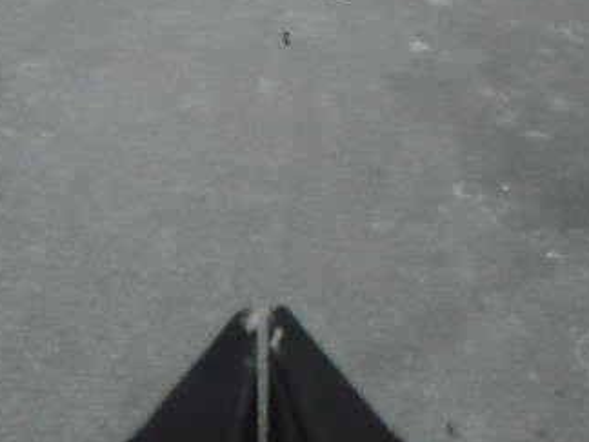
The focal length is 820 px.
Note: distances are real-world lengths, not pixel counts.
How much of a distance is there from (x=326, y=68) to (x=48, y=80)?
14.5 centimetres

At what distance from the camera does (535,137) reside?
40.6 centimetres

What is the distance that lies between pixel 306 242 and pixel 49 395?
0.114m

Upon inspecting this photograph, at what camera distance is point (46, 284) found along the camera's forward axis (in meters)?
0.281

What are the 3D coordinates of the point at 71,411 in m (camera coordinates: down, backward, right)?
(0.055, -0.246, -0.065)

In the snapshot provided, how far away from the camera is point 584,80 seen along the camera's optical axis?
46.1 centimetres

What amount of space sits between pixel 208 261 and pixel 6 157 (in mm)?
103

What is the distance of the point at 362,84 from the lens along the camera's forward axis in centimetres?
42.9

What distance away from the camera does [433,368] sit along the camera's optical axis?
28.0 centimetres

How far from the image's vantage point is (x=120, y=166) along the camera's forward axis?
0.344m

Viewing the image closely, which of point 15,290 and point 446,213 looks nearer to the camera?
point 15,290

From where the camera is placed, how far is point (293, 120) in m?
0.391

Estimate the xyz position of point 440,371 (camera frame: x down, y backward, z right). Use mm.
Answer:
(49, -279, 48)

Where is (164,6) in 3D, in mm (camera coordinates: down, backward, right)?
(-128, -480, -77)

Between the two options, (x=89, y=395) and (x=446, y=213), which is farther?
(x=446, y=213)

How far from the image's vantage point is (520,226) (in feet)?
1.138

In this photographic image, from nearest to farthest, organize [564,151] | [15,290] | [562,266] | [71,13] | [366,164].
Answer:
[15,290], [562,266], [366,164], [564,151], [71,13]

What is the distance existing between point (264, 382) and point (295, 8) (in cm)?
40.9

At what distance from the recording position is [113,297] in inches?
11.02

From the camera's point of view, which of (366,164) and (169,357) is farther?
(366,164)

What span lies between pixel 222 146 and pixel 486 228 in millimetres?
118

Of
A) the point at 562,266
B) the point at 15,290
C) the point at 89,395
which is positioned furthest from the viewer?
the point at 562,266

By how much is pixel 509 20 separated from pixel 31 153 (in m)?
0.319
